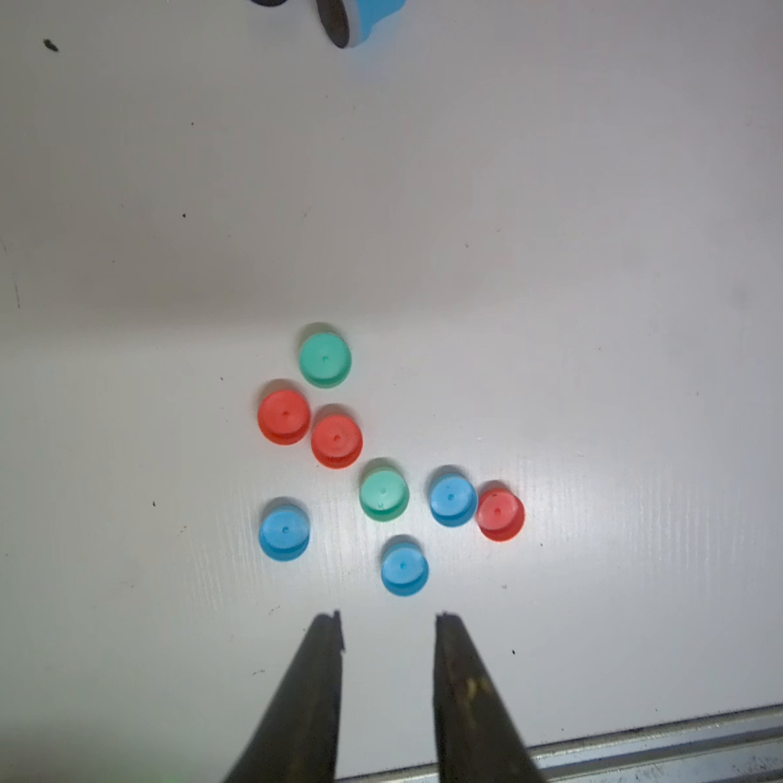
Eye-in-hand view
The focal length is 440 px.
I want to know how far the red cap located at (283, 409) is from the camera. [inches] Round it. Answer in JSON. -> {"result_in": 9}
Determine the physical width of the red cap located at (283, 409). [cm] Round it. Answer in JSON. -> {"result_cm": 3}
